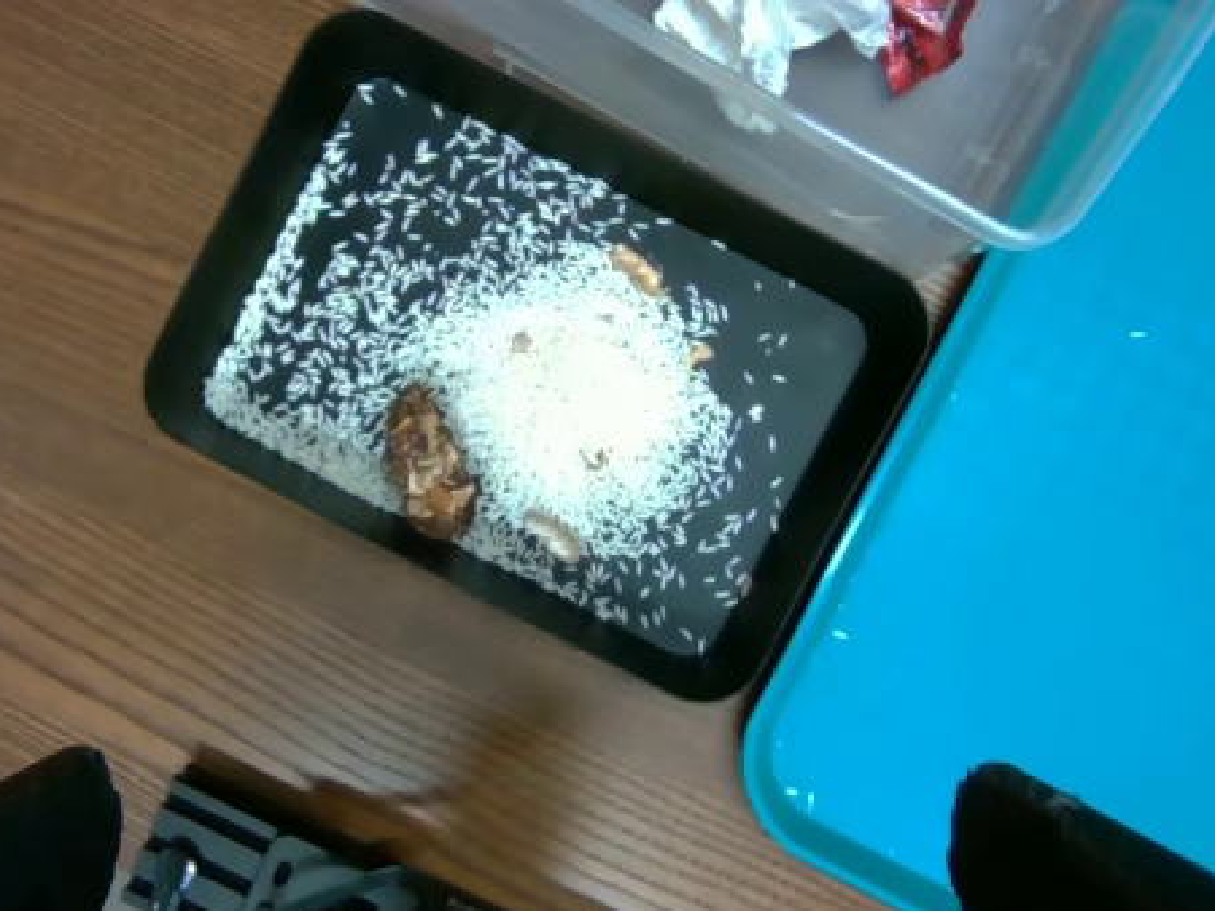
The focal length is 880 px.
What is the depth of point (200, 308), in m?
0.36
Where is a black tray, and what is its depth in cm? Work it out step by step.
Location: (365, 49)
Edges: (226, 202), (848, 513)
Apparent size = √((848 − 226)² + (513 − 202)²) = 695 px
True size ≈ 28.4 cm
Depth = focal length × true size ÷ apparent size = 880 × 28.4 ÷ 695 = 36.0 cm
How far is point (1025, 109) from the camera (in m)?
0.36
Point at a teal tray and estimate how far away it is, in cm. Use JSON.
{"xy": [1103, 615], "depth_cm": 37.3}
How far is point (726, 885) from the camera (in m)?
0.38
